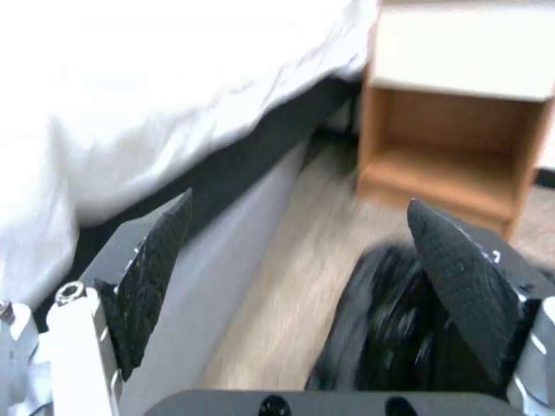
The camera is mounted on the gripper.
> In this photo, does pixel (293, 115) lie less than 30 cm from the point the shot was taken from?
No
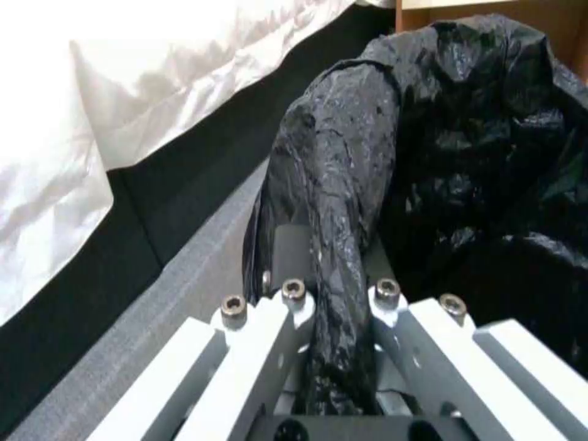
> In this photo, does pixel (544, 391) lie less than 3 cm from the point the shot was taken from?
No
